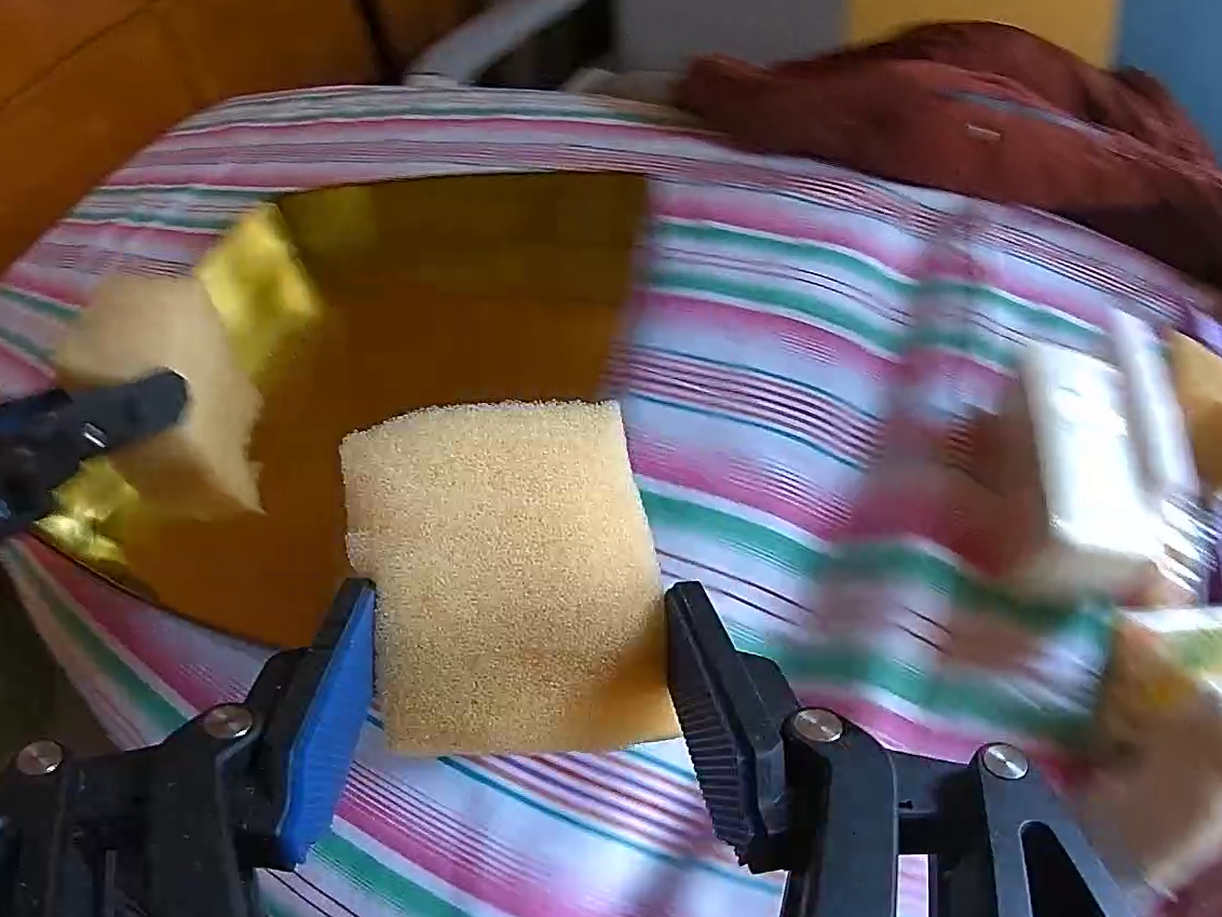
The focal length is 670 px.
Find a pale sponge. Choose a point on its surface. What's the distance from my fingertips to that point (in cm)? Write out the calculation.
Where the fingertips would meet: pixel (526, 601), depth ≈ 12.9 cm
Pale sponge: pixel (501, 537), depth ≈ 11.7 cm
Ahead = object depth - fingertip depth = 11.7 - 12.9 = -1.2 cm
Right of the fingertips ≈ -0.5 cm
Down from the fingertips ≈ -1.5 cm
Distance = √(ahead² + right² + down²) = √((-1.2)² + (-0.5)² + (-1.5)²) = 2.0 cm
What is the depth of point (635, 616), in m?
0.11
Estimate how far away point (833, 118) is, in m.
0.35
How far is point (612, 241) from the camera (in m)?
0.36
